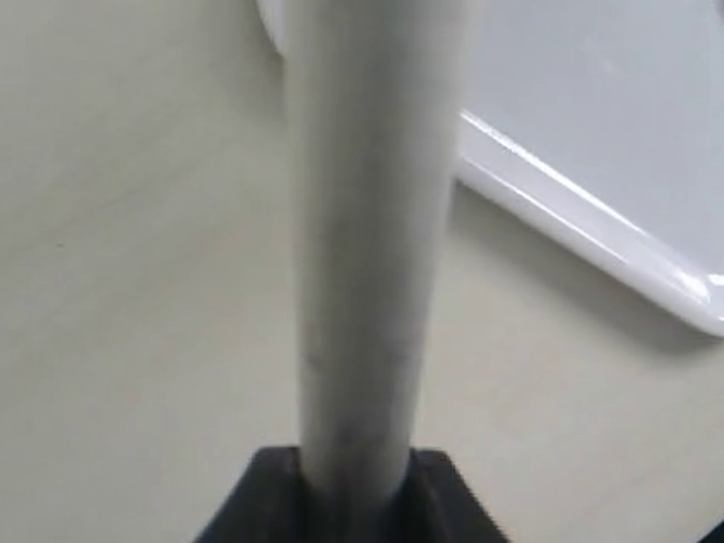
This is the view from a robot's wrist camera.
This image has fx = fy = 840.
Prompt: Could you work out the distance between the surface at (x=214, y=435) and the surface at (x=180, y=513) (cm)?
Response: 2.3 cm.

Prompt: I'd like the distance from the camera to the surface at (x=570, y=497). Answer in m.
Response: 0.260 m.

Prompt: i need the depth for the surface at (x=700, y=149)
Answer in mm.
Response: 258 mm.

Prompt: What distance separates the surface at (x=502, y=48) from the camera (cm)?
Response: 23.9 cm.

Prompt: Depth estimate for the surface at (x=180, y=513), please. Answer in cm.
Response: 23.0 cm.

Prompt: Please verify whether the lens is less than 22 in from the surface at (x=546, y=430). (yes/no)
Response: Yes.

